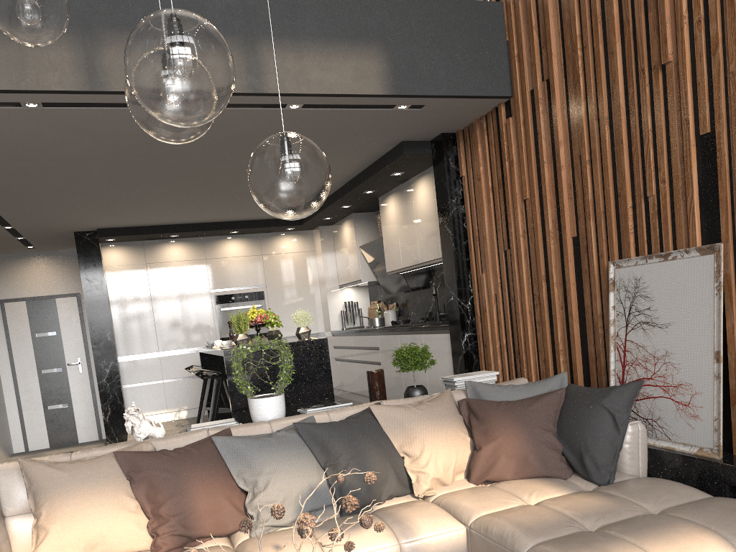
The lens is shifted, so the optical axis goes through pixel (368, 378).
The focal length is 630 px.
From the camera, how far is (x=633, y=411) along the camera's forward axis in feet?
11.3

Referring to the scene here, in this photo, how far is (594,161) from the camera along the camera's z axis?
3561mm

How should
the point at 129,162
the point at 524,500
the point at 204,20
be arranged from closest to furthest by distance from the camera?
the point at 204,20 < the point at 524,500 < the point at 129,162

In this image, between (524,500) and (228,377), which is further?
(228,377)

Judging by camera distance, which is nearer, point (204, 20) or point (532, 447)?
point (204, 20)

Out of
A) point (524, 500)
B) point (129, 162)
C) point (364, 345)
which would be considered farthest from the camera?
point (364, 345)

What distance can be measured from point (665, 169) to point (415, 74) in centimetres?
169

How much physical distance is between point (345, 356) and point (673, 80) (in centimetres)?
546

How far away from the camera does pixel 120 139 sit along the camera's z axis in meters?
4.17

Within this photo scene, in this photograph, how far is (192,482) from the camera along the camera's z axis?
2.84 meters

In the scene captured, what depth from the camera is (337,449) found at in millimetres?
3090

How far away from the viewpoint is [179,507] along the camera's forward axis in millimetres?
2770

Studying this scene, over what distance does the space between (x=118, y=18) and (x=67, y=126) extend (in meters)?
0.78

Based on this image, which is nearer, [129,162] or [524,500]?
[524,500]

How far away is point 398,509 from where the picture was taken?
9.64 feet

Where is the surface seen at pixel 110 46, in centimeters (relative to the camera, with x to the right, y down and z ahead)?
(-137, -177, 335)

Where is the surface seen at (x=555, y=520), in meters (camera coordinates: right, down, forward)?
(0.77, 0.58, 2.57)

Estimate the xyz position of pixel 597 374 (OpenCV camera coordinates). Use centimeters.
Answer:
(140, -2, 382)

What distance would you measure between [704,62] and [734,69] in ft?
0.58

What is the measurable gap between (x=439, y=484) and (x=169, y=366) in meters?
5.68

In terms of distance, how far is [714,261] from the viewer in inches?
114

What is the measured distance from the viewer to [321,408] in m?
3.73

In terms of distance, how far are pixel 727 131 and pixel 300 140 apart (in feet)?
7.02
